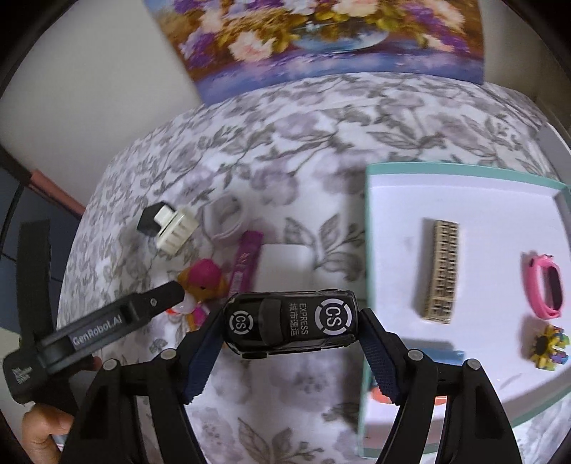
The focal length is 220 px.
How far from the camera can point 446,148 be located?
0.600 feet

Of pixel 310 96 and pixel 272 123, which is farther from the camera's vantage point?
pixel 310 96

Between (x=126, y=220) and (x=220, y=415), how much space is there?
364 mm

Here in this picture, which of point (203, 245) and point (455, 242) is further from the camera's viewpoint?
point (203, 245)

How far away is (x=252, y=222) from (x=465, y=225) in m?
0.21

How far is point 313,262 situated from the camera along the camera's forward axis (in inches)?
7.41

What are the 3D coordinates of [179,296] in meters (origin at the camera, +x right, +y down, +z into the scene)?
(-0.086, 0.035, 0.154)

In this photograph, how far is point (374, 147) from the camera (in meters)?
0.21

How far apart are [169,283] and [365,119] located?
0.920 feet

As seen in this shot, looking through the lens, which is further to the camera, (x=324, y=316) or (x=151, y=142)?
(x=151, y=142)

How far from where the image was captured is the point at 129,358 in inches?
8.47

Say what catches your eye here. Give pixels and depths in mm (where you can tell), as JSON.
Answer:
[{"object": "gold building model", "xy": [440, 271], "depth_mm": 134}, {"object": "flower painting", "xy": [321, 32]}, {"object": "black toy car", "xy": [290, 327], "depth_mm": 95}, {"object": "teal-rimmed white tray", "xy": [367, 228], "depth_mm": 154}, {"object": "pink band", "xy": [544, 285]}]

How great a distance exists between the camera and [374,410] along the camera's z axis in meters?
0.13

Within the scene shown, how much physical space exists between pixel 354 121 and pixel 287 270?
0.21 metres

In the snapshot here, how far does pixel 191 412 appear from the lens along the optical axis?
0.17 meters

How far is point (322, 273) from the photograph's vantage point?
182 millimetres

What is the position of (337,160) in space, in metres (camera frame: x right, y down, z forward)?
(0.050, -0.096, 0.214)

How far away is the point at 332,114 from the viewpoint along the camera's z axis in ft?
0.79
